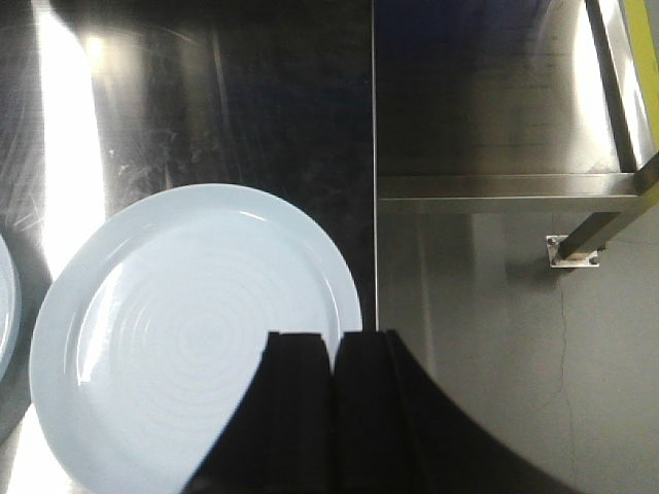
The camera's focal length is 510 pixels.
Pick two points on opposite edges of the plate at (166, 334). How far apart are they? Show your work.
Physical size ≈ 18.3 cm
Opposite edges: (47, 440), (303, 214)
Size in the image = √((303 - 47)² + (440 - 214)²) = 341 px
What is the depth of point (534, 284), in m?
1.093
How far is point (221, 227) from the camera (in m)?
0.317
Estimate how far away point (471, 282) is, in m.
1.110
